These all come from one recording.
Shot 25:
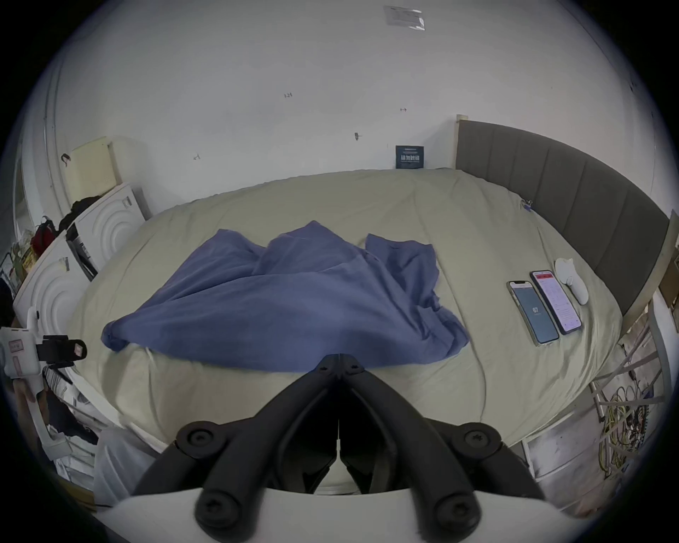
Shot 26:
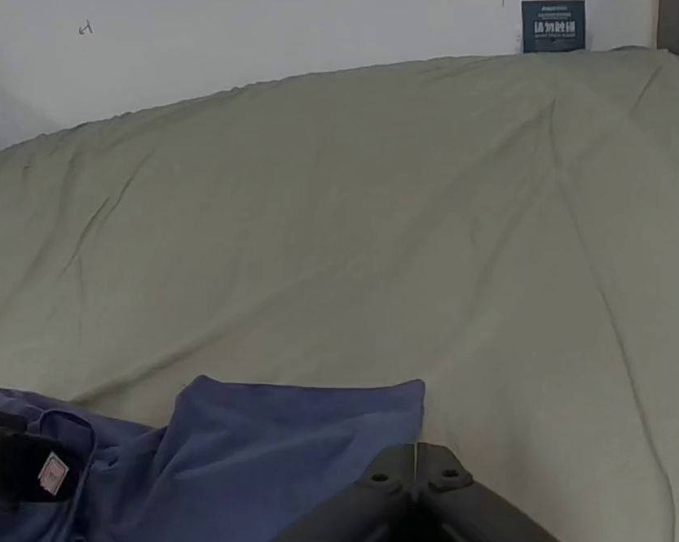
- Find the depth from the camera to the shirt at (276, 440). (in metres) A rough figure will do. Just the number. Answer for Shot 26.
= 0.28
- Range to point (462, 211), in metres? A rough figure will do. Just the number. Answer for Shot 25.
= 0.51
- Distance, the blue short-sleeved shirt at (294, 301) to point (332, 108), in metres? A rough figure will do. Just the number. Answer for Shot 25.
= 1.06
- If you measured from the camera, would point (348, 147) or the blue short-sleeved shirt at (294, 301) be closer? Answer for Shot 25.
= blue short-sleeved shirt at (294, 301)
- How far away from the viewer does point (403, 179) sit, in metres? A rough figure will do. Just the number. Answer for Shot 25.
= 0.76
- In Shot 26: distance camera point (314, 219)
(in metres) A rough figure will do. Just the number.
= 0.51
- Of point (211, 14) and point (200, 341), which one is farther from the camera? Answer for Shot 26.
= point (211, 14)
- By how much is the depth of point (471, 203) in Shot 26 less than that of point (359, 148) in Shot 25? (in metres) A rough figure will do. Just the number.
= 0.51
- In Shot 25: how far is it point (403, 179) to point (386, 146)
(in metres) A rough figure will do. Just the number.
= 0.39
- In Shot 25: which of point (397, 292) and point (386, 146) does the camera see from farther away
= point (386, 146)
